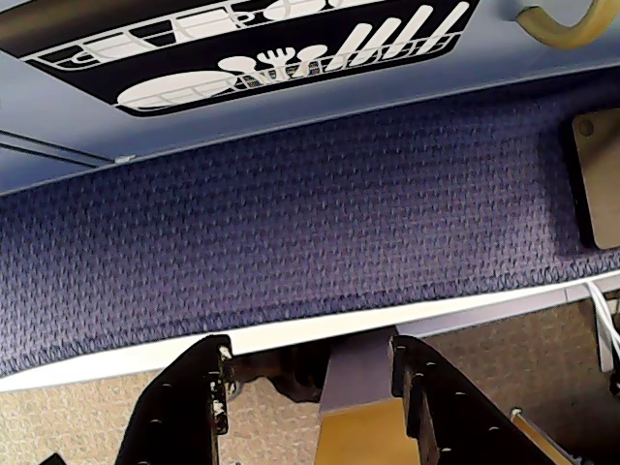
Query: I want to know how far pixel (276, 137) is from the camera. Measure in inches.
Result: 13
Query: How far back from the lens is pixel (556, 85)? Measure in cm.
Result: 32
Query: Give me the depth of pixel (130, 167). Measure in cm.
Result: 33
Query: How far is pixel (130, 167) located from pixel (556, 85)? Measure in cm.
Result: 23
